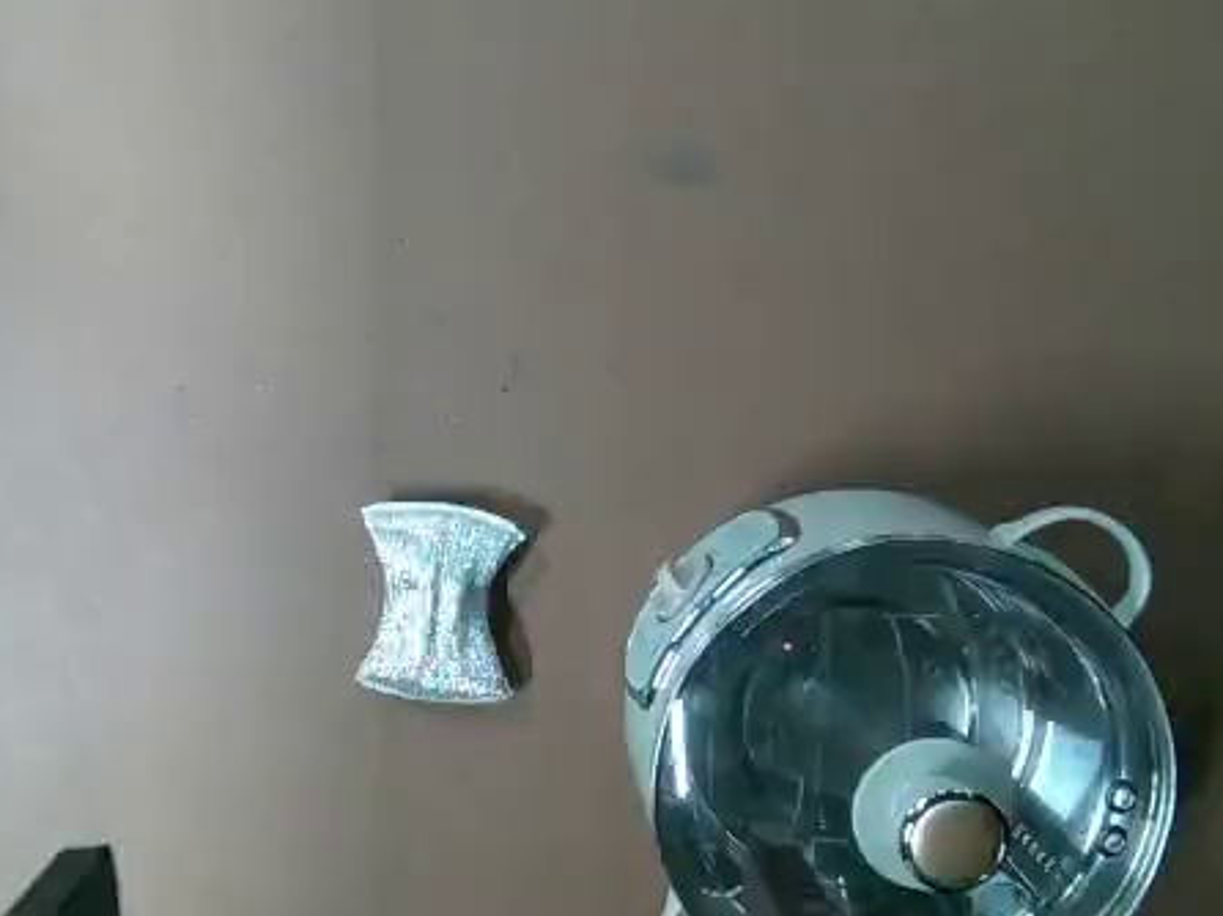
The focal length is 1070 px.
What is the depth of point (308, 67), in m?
0.590
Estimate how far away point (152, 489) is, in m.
0.628
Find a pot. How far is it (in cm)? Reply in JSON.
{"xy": [876, 684], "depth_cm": 59.6}
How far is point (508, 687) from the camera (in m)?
0.624
